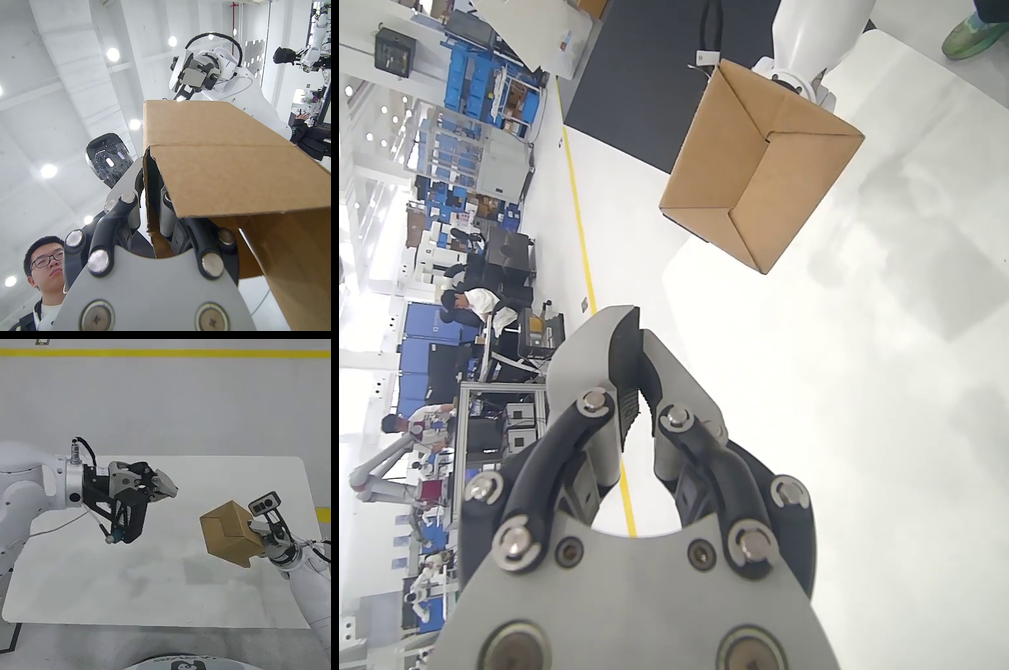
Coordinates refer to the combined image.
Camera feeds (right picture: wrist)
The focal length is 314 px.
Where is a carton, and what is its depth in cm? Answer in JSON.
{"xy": [759, 166], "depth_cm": 16.8}
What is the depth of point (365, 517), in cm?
502.7
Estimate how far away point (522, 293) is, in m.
4.350
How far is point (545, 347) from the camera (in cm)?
307.0
